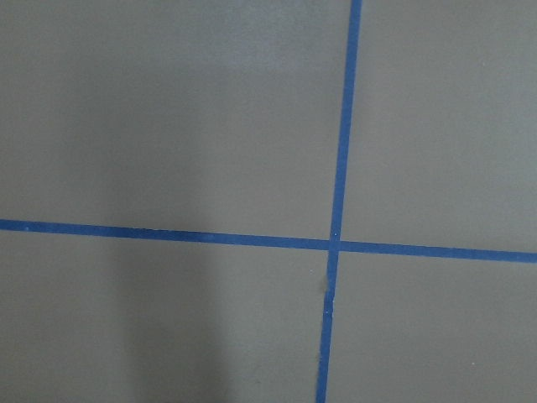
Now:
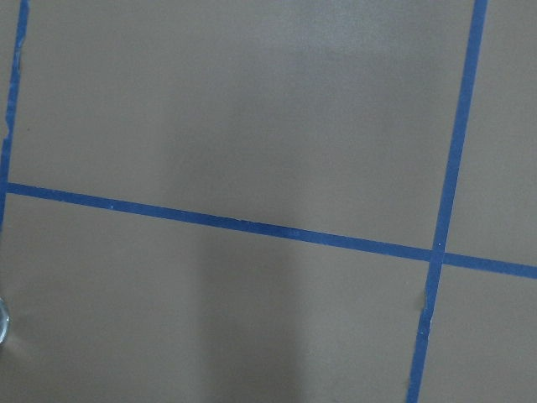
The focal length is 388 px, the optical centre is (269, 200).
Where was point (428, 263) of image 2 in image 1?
[327, 251]
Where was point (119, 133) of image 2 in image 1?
[26, 154]
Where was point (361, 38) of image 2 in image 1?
[254, 55]
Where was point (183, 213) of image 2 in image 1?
[100, 228]
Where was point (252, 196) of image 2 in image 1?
[166, 205]
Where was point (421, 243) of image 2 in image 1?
[320, 234]
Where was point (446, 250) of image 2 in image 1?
[341, 239]
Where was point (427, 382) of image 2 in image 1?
[334, 354]
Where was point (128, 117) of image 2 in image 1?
[35, 138]
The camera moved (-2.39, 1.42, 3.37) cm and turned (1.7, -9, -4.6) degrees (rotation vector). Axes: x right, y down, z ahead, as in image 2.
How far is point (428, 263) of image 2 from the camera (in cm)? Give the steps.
In image 1: (327, 251)
Lens distortion: small
Without the rotation = (327, 251) rotated by (-1.7, 9, 4.6) degrees = (387, 272)
Shift in x = 387 - 428 = -41 px
Pixels from centre = 387 - 269 = 118 px
Depth = (focal length * move right - pixels from centre * move ahead) / shift = (388 * (-2.39) - 118 * 3.37) / (-41) = (-927.32 - 397.66) / (-41) = -1324.98 / (-41) = 32.3 cm
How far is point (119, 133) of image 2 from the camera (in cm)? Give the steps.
In image 1: (26, 154)
Lens distortion: small
Without the rotation = (26, 154) rotated by (-1.7, 9, 4.6) degrees = (108, 153)
Shift in y = 153 - 133 = 20 px
Pixels from centre = 153 - 200 = -47 px
Depth = (focal length * move down - pixels from centre * move ahead) / shift = (388 * 1.42 - (-47) * 3.37) / 20 = (550.96 - (-158.39)) / 20 = 709.35 / 20 = 35.5 cm
